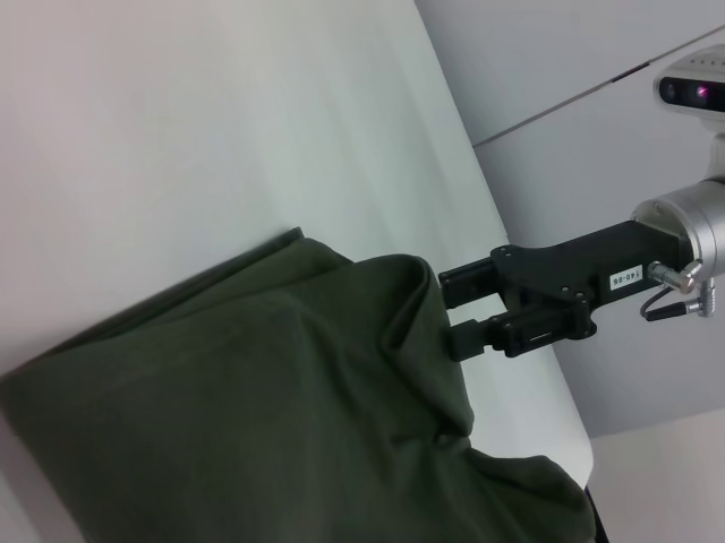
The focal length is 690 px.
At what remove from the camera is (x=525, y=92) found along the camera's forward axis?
0.798 metres

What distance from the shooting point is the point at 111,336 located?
0.914 feet

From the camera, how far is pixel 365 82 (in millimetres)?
603

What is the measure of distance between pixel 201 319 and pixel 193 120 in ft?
0.440

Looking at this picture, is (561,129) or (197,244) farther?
(561,129)

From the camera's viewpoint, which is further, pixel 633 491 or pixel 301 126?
pixel 633 491

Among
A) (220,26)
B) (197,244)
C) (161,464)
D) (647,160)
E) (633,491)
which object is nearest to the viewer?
(161,464)

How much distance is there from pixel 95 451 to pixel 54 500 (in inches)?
0.97

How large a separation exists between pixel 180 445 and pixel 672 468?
2.387 metres

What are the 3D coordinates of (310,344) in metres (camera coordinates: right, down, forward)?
(-0.022, 0.035, 0.347)

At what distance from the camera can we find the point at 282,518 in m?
0.277

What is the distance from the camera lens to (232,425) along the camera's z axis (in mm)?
273

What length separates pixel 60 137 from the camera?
294 mm

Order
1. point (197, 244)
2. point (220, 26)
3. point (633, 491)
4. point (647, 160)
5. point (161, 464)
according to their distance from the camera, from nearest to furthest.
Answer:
point (161, 464)
point (197, 244)
point (220, 26)
point (647, 160)
point (633, 491)

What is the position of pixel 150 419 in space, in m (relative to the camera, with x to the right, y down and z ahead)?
(-0.072, 0.051, 0.244)

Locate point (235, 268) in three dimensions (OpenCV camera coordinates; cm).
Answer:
(-6.3, -0.4, 36.0)

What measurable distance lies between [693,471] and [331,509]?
230.0 cm

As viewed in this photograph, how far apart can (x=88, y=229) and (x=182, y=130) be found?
97mm

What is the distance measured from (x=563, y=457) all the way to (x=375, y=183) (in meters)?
0.353

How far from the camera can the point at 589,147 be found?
77.9 centimetres

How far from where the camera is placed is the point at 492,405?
58.9 cm

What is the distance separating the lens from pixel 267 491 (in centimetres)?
27.6

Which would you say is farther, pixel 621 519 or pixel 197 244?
pixel 621 519
